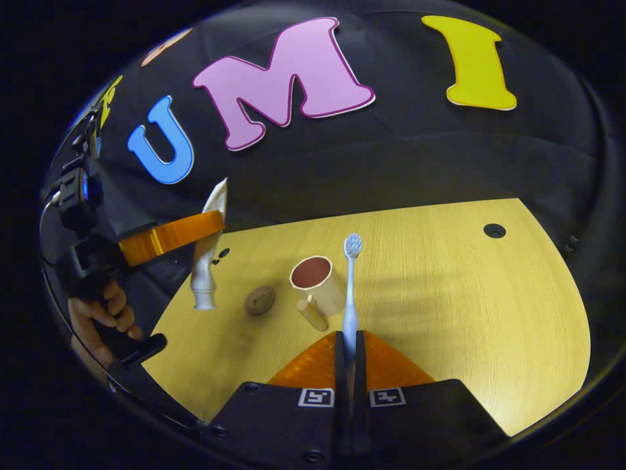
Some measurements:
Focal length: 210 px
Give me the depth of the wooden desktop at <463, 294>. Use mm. 273
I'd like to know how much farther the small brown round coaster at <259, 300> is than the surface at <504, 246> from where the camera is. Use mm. 172
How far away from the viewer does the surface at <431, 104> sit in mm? 286
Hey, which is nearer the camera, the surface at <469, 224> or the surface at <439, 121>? surface at <439, 121>
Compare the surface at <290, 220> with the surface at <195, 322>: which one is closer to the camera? surface at <195, 322>
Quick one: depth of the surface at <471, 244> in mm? 344
